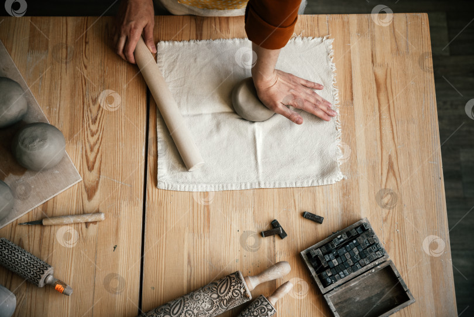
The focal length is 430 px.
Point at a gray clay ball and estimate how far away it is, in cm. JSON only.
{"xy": [38, 146], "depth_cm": 88.1}
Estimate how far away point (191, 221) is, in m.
0.952
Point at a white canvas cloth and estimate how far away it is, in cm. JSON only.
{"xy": [237, 135], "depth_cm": 99.5}
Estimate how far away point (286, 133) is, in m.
0.999
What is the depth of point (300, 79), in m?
1.006
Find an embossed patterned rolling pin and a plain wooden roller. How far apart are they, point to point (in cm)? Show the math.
Embossed patterned rolling pin: at (218, 295), depth ≈ 87.1 cm
Plain wooden roller: at (168, 106), depth ≈ 96.4 cm
Gap in the image plane ≈ 41.3 cm
Depth gap = 96.4 − 87.1 = 9.3 cm
Distance = √(gap in the image plane² + depth gap²) = √(41.3² + 9.3²) = 42.3 cm
